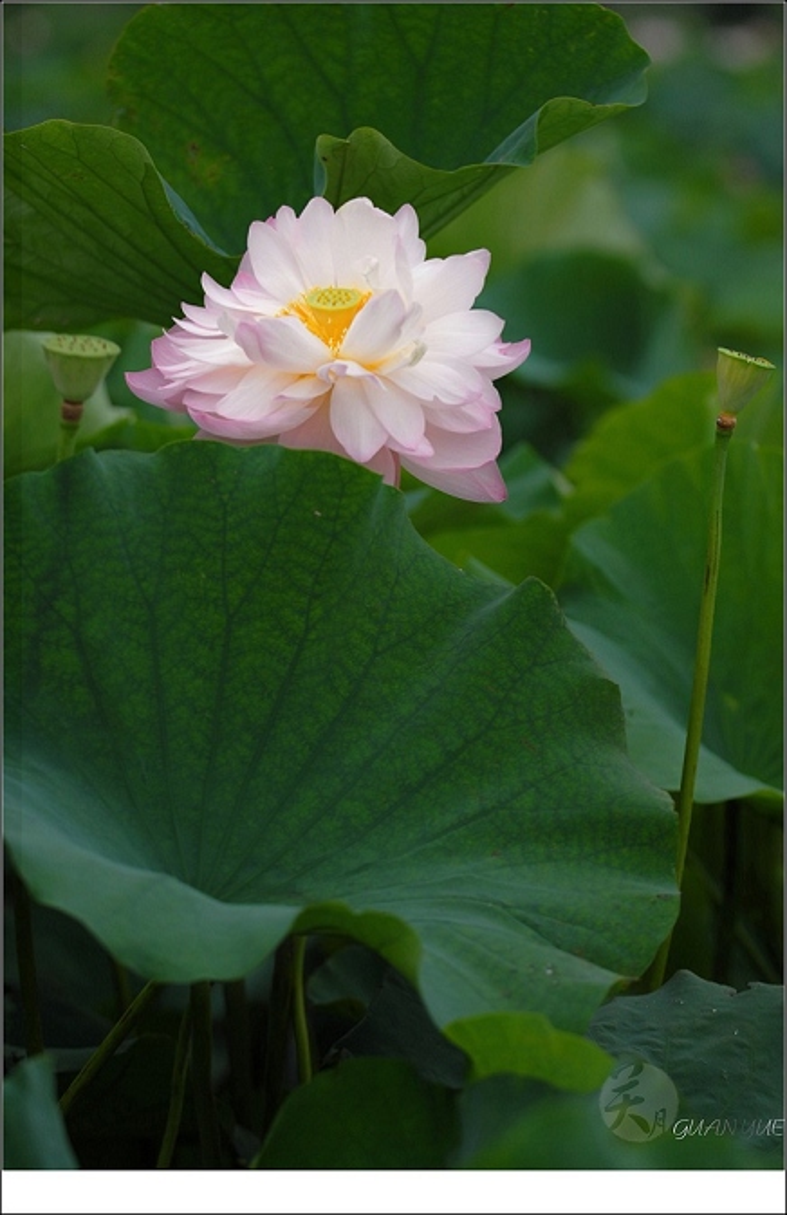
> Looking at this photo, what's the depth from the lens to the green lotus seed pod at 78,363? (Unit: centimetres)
148.4 centimetres
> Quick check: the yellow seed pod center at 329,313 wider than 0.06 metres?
nope
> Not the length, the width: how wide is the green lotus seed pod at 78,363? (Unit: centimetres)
4.7 centimetres
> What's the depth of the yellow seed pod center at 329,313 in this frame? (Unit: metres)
1.367 metres
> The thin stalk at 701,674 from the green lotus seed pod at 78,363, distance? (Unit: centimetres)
45.6 centimetres
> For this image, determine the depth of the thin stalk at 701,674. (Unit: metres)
1.411 metres
